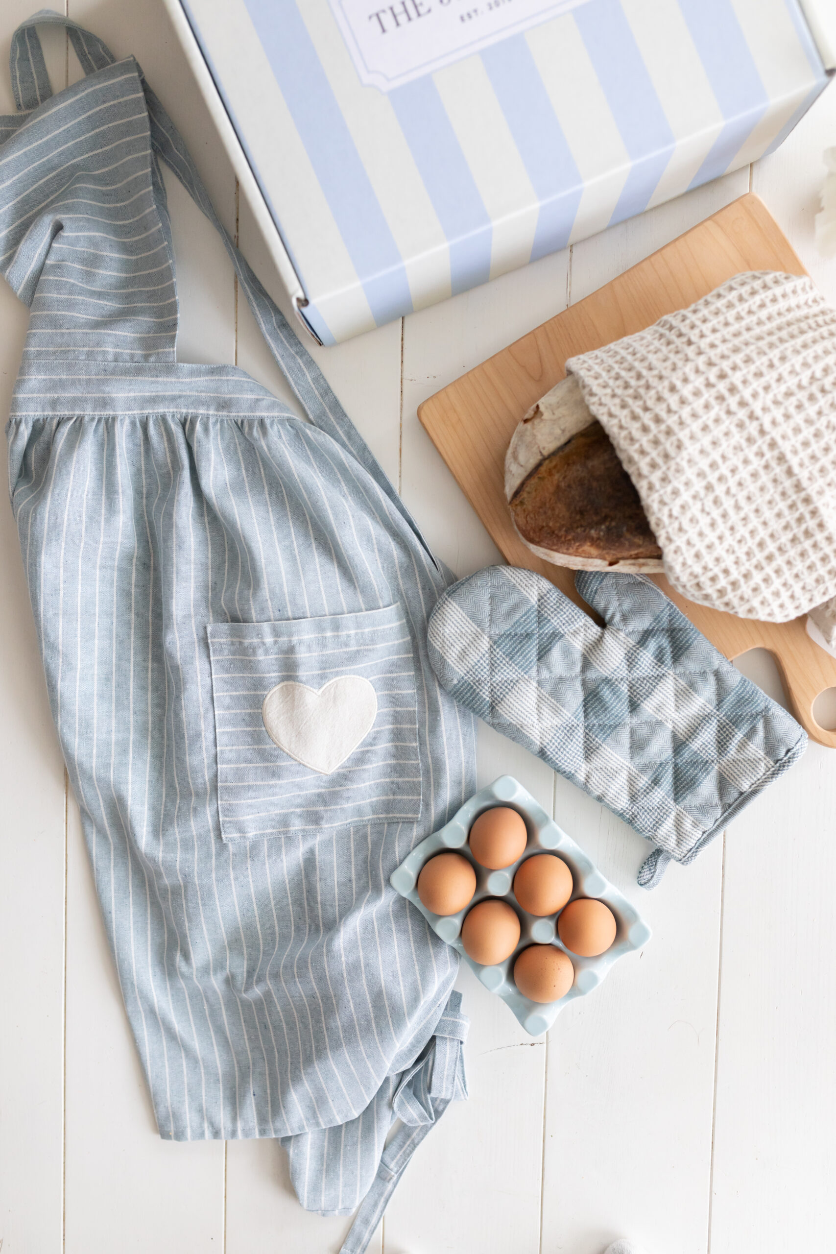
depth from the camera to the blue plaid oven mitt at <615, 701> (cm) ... 67.7
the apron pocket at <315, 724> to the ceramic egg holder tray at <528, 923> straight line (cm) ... 22.1
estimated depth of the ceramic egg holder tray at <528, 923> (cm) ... 69.4
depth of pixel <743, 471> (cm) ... 56.2
